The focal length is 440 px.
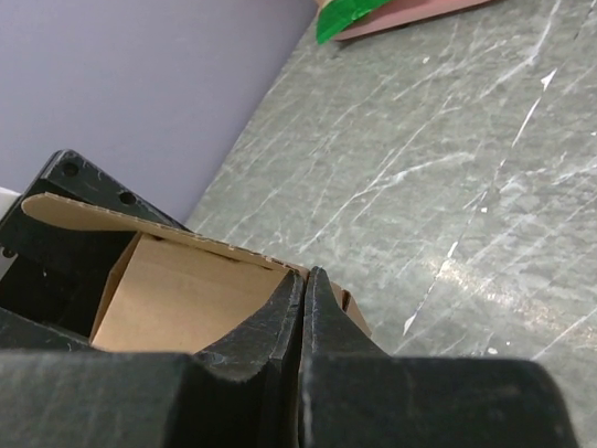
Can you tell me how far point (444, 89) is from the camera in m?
0.54

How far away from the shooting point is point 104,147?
2.383 feet

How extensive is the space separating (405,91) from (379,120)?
53 millimetres

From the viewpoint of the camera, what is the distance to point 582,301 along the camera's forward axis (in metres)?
0.34

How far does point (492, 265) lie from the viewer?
1.329 feet

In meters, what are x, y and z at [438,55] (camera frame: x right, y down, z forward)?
(0.189, -0.227, 0.574)

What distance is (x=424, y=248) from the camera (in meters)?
0.46

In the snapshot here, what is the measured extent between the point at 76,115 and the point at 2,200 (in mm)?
504

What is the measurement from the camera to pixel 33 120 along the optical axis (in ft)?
2.16

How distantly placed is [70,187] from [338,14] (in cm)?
54.9

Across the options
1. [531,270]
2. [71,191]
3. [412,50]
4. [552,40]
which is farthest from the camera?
[412,50]

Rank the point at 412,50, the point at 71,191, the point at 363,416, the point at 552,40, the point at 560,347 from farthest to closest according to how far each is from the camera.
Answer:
the point at 412,50 > the point at 552,40 > the point at 560,347 > the point at 71,191 > the point at 363,416

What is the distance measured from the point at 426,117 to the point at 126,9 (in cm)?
49.5

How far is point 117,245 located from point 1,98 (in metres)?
0.51

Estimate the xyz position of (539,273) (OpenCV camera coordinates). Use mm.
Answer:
(215, 44, 375)

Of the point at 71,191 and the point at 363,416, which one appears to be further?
the point at 71,191

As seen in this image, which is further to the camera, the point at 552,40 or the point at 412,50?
the point at 412,50

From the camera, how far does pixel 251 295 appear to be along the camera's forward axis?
0.19 meters

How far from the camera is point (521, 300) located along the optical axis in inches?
14.76

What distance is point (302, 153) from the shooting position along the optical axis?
67.5 cm

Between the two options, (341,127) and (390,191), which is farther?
(341,127)

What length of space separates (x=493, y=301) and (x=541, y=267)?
0.169 ft

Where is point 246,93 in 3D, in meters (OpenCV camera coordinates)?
(-0.100, -0.253, 0.846)
